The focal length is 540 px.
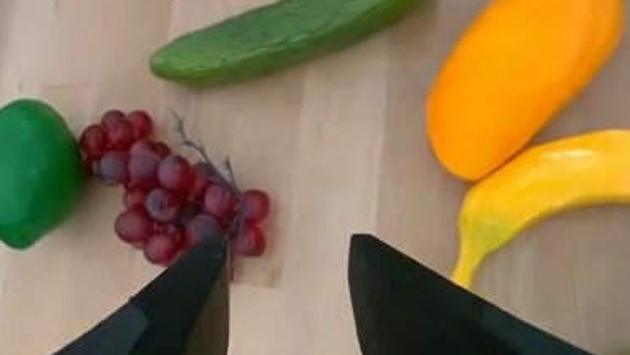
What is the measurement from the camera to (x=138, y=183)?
27.4cm

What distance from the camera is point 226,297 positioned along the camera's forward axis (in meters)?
0.095

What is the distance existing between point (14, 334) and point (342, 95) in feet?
0.833

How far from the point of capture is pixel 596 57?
9.74 inches

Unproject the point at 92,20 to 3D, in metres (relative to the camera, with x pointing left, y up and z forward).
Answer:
(0.154, 0.109, 0.353)

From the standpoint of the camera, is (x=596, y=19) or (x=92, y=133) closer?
(x=596, y=19)

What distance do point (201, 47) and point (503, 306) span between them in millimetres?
203

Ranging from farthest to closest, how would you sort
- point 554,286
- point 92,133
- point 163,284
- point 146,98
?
1. point 146,98
2. point 92,133
3. point 554,286
4. point 163,284

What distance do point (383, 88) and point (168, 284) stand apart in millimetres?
239

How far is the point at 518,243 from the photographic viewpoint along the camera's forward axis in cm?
27.4

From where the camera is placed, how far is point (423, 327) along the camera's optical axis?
0.247 feet

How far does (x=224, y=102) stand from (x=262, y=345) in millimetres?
142

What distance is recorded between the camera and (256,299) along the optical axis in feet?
0.964

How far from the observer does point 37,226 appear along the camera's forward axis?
0.939 feet

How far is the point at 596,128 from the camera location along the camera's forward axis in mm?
277

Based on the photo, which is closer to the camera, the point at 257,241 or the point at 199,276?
the point at 199,276

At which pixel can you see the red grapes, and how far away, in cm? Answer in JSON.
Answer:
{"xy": [176, 189], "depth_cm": 26.9}

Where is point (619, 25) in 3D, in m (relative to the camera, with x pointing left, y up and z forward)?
(-0.130, 0.066, 0.252)
